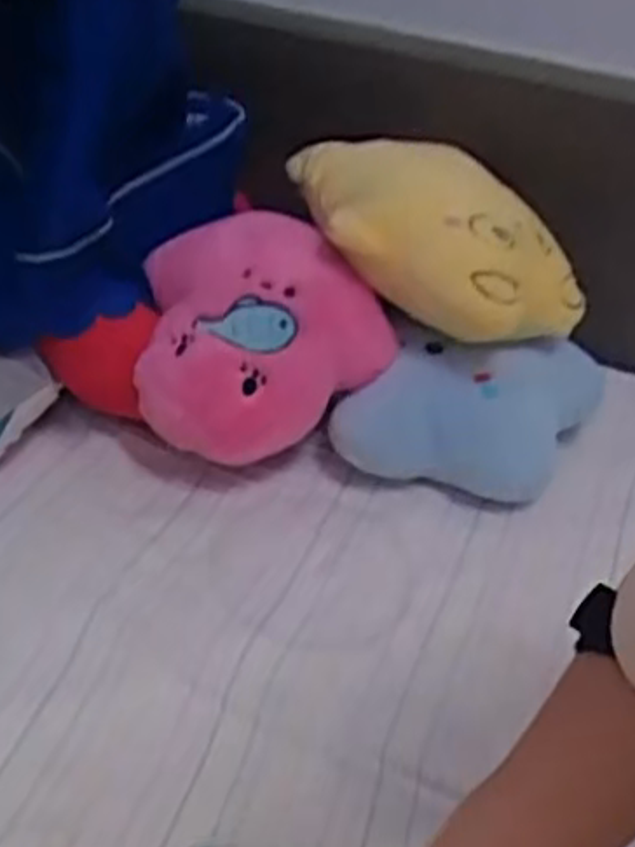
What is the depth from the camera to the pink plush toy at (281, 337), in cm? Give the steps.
Edges: (142, 351), (397, 350)
Actual size across the view ~ 18.1 cm
Size in pixels = sqrt((397 - 142)**2 + (351 - 350)**2) = 255 px
Focal length ~ 1080 px
Distance from the camera = focal length * actual size / size in pixels = 1080 * 18.1 / 255 = 76.7 cm
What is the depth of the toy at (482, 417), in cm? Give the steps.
Edges: (332, 410), (558, 457)
Actual size across the view ~ 17.0 cm
Size in pixels = sqrt((558 - 332)**2 + (457 - 410)**2) = 231 px
Distance from the camera = focal length * actual size / size in pixels = 1080 * 17.0 / 231 = 79.5 cm
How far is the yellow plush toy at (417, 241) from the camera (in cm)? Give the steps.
Edges: (329, 140), (553, 337)
Actual size across the view ~ 21.5 cm
Size in pixels = sqrt((553 - 329)**2 + (337 - 140)**2) = 298 px
Distance from the camera = focal length * actual size / size in pixels = 1080 * 21.5 / 298 = 77.9 cm
